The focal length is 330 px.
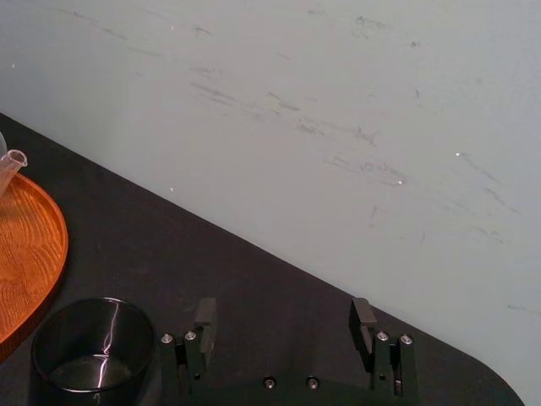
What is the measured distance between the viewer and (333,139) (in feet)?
1.24

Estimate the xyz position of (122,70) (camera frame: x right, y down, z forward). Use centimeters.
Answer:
(-19.4, -17.8, 42.8)

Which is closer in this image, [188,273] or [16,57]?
[188,273]

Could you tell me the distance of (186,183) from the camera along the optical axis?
1.491 feet

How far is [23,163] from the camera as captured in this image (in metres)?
0.27

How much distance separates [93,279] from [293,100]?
0.27 metres

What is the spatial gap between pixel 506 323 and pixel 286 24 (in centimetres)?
42.5

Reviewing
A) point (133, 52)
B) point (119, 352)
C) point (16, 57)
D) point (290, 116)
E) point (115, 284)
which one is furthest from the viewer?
point (16, 57)

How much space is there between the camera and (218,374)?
0.26m

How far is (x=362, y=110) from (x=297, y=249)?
0.19 meters

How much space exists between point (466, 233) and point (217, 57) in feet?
1.14

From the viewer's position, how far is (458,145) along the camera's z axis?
0.34 meters

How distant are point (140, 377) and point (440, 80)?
0.36m

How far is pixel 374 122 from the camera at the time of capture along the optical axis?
358 mm

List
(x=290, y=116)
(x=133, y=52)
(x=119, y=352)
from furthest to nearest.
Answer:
1. (x=133, y=52)
2. (x=290, y=116)
3. (x=119, y=352)

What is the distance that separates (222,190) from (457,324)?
341 mm

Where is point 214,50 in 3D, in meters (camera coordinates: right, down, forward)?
(-0.067, -0.183, 0.383)

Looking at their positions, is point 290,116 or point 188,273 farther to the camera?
point 290,116

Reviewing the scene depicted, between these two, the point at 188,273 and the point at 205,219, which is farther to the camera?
the point at 205,219

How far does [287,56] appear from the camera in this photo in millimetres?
362

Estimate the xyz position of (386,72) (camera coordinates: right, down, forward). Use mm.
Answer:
(117, -139, 339)

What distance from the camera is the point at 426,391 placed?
333mm

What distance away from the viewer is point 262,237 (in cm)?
44.7
